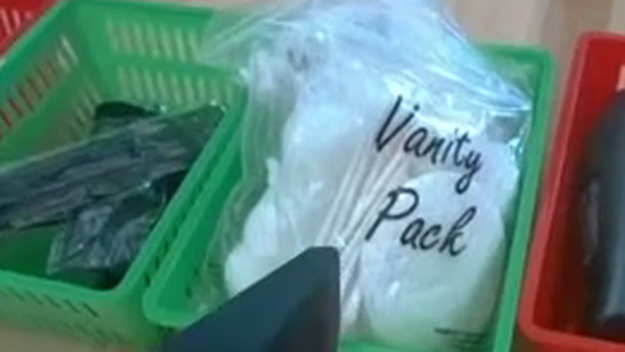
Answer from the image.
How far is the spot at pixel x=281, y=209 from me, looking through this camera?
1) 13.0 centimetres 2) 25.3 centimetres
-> 2) 25.3 centimetres
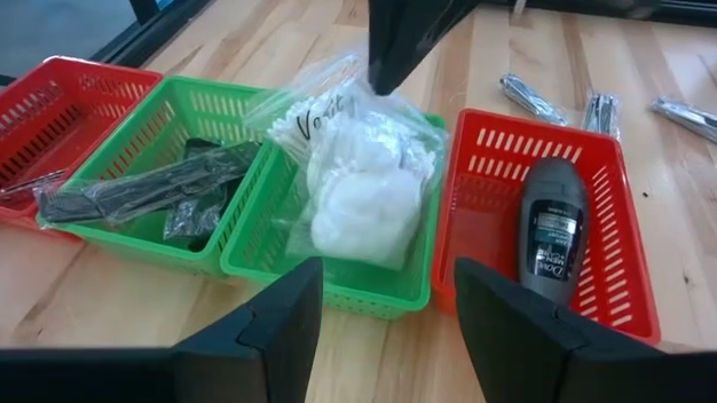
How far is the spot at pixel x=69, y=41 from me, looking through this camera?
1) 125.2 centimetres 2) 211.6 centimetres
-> 2) 211.6 centimetres
